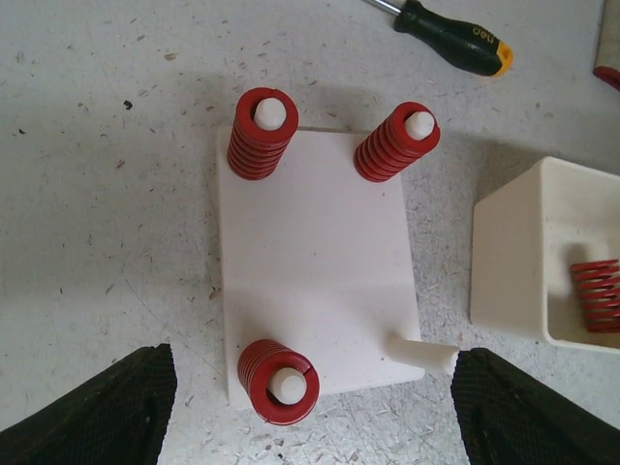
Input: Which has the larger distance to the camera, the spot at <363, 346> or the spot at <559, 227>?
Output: the spot at <559, 227>
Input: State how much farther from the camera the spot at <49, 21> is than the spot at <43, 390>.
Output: 35 mm
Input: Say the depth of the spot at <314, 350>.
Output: 215 mm
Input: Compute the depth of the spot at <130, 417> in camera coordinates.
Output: 72 mm
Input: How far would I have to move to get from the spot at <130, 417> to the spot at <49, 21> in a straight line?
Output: 248 mm
